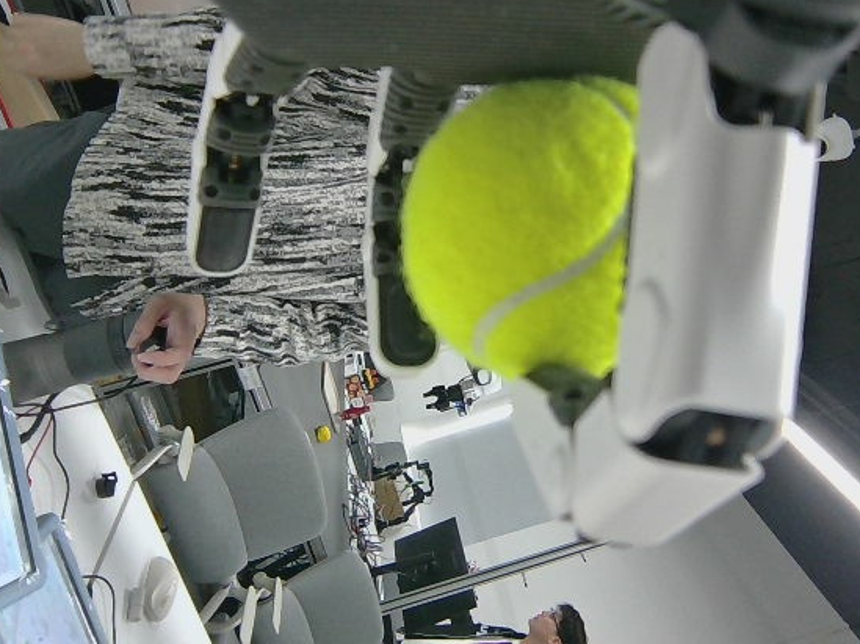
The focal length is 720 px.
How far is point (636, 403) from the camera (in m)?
0.076
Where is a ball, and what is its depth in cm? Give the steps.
Location: (525, 245)
Edges: (502, 373), (527, 82)
Apparent size = √((527 - 502)² + (373 - 82)²) = 292 px
Actual size ≈ 4.3 cm
Depth = focal length · actual size / apparent size = 720 · 4.3 / 292 = 10.6 cm
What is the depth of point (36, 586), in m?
0.736
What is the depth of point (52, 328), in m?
1.153
